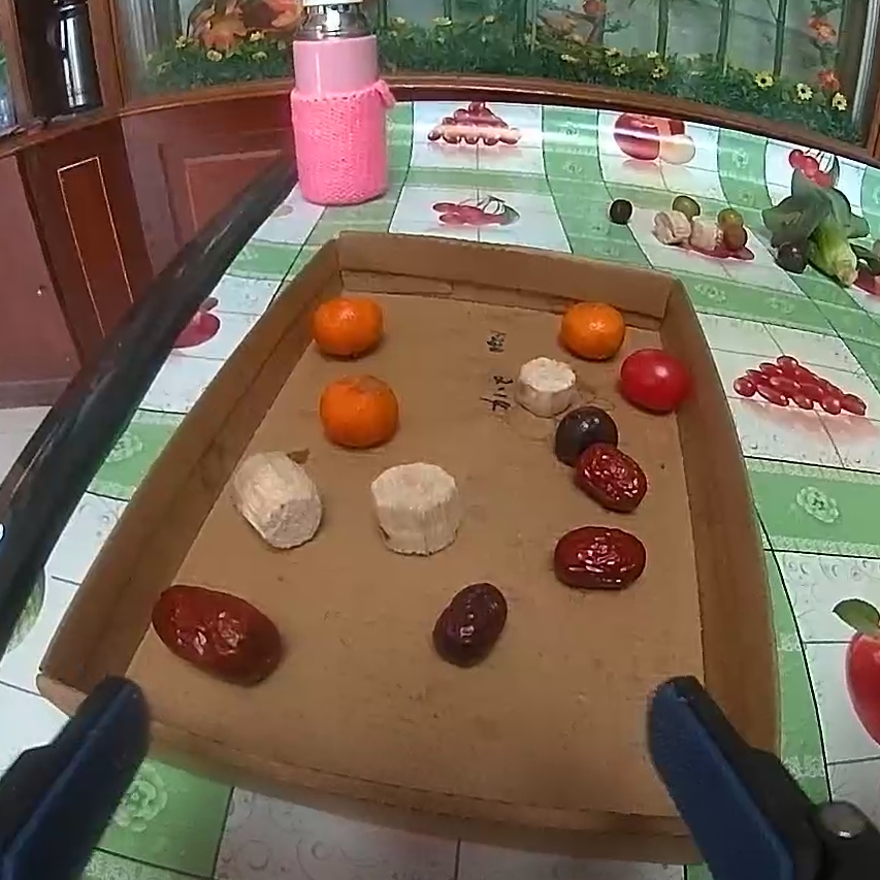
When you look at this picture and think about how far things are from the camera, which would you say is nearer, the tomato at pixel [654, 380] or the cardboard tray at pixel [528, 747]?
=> The cardboard tray
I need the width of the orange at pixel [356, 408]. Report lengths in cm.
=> Approximately 3.3 cm
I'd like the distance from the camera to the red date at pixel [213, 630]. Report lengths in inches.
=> Approximately 7.2 in
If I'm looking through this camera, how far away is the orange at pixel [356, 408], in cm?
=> Approximately 25.3 cm
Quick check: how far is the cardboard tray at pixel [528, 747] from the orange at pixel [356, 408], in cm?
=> Approximately 14.6 cm
